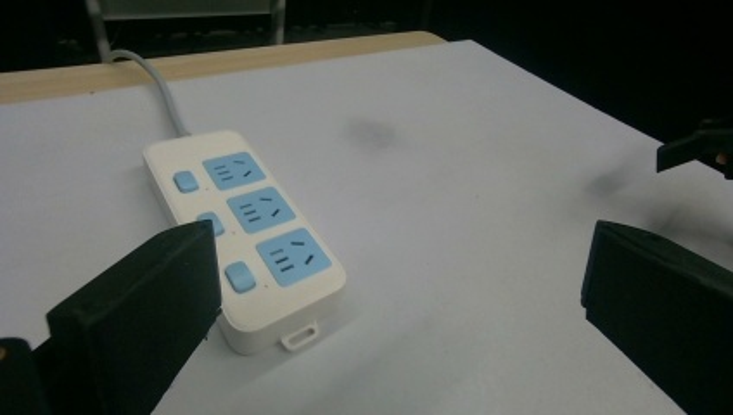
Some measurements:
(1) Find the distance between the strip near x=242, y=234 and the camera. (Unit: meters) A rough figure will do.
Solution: ~0.22 metres
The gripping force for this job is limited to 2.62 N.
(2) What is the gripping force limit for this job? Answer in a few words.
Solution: 2.62 N
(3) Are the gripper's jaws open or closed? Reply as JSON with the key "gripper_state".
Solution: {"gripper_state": "open"}
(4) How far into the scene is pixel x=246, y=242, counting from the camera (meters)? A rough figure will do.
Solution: ~0.22 metres
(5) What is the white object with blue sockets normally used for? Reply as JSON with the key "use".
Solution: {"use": "supplying electricity to several plugged-in devices"}
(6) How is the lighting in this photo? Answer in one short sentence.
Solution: The lighting is rather dim, with a very dark background.
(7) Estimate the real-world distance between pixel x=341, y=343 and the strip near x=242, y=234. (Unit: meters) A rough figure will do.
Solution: ~0.09 metres
